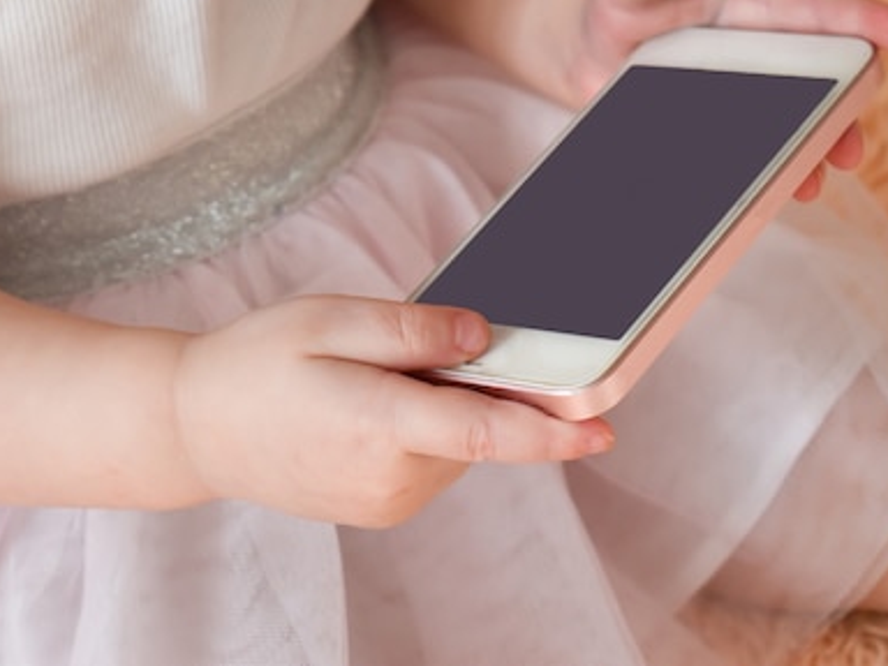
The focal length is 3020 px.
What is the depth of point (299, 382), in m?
0.69
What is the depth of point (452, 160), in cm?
89.5
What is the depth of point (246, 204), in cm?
86.6
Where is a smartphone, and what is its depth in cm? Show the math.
Location: (644, 206)
Opposite edges: (454, 382), (833, 35)
Span in the image = sqrt((833 - 454)**2 + (382 - 35)**2) = 514 px
Physical span ~ 12.3 cm
Depth = focal length * physical span / span in the image = 3020 * 12.3 / 514 = 72.3 cm
